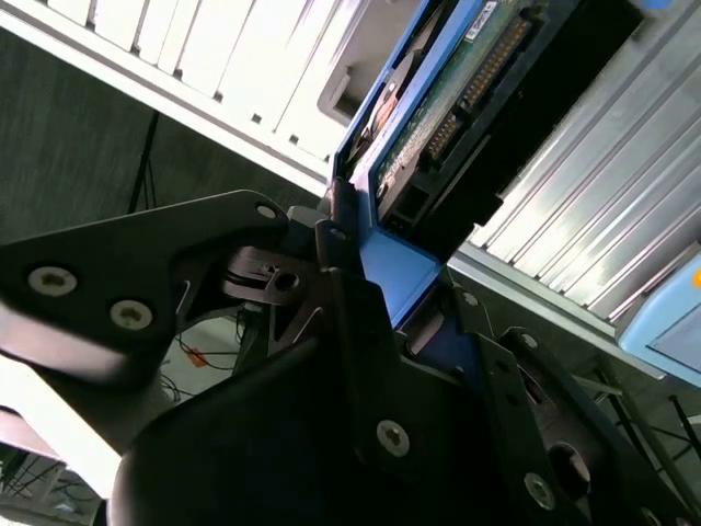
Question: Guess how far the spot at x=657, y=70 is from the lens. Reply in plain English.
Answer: 38.3 cm from the camera.

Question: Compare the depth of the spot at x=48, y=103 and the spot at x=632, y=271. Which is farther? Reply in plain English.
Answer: Looks like the spot at x=48, y=103.

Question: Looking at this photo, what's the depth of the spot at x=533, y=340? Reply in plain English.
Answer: Depth: 12.3 cm.

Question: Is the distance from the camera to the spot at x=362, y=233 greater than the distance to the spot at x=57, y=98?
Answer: no

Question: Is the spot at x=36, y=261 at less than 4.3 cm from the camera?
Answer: no

